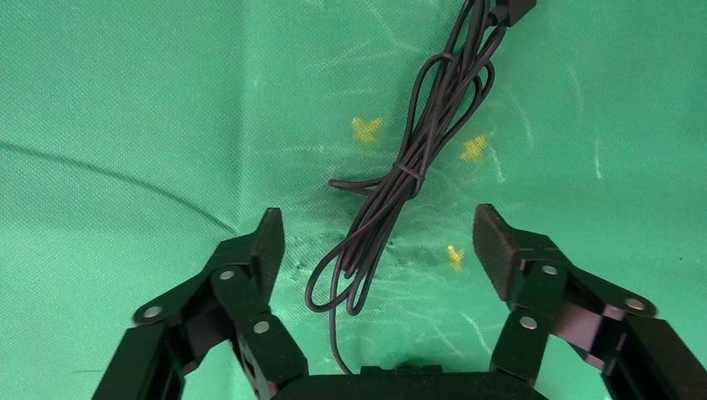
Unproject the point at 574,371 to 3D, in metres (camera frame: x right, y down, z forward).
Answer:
(0.141, 0.108, 0.232)

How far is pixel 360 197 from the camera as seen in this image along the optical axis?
0.185 meters

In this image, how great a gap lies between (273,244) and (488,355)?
0.527 feet

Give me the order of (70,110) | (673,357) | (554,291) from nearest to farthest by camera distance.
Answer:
(673,357) → (554,291) → (70,110)

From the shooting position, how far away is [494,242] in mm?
135

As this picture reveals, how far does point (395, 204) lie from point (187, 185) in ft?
0.328

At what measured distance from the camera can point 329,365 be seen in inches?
8.30

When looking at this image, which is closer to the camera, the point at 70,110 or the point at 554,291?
the point at 554,291

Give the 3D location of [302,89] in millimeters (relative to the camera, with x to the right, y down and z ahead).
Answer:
(-25, -53, 167)

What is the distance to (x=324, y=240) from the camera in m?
0.189

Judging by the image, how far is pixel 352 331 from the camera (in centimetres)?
20.5

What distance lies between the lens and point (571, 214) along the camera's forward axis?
20.0 cm

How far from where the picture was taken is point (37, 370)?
7.47 inches

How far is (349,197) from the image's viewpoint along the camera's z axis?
18.4 cm

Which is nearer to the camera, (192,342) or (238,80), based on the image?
(192,342)

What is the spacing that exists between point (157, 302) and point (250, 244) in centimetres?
3.4

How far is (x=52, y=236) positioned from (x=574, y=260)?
274 mm

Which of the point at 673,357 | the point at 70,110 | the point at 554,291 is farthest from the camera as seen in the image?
the point at 70,110

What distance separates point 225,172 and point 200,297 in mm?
84

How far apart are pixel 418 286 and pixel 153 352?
145 mm

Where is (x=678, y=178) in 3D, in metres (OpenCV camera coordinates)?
(0.180, -0.014, 0.201)

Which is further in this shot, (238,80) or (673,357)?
(238,80)

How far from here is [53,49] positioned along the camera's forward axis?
15.0cm
